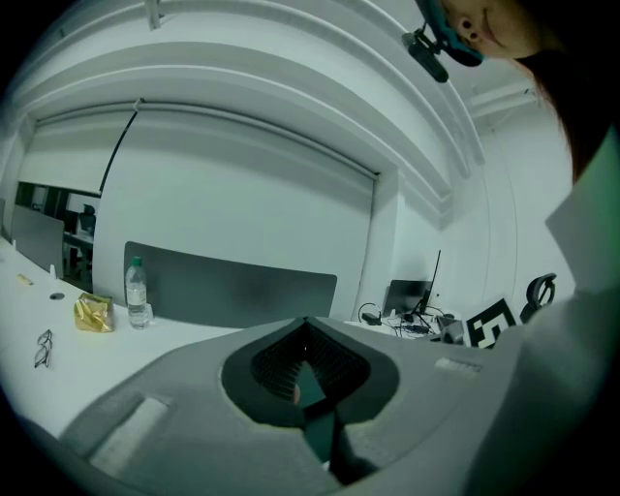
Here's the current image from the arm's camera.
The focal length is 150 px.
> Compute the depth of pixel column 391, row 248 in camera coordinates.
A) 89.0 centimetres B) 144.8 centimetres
A)
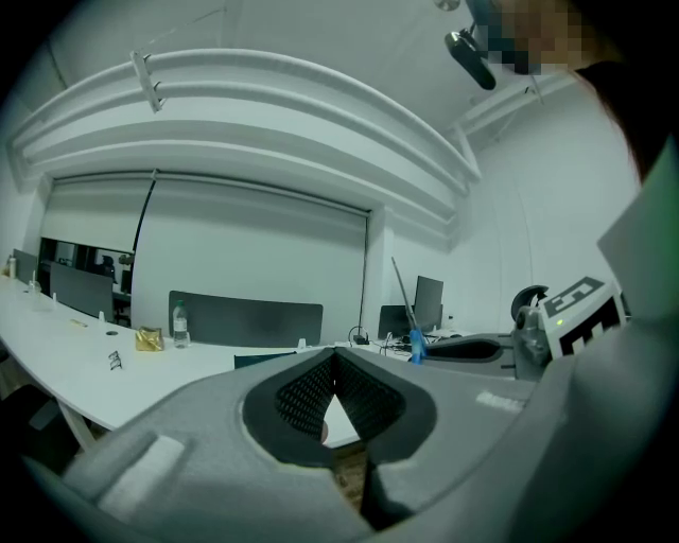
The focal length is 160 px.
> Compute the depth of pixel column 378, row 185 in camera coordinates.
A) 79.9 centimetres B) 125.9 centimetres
B)
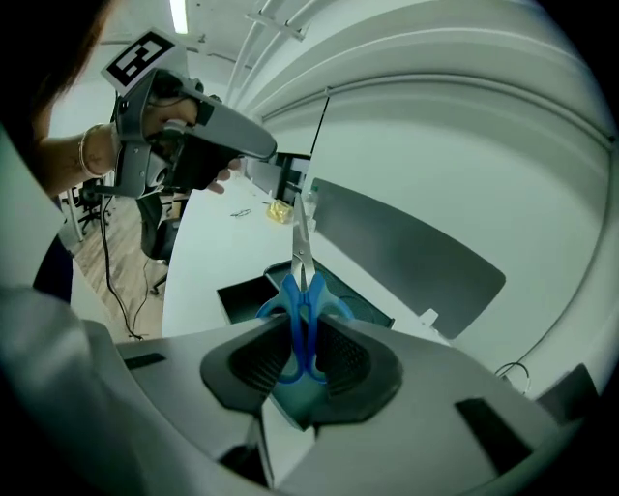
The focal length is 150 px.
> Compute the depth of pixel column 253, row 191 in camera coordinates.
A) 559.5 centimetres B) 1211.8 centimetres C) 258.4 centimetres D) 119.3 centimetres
D)
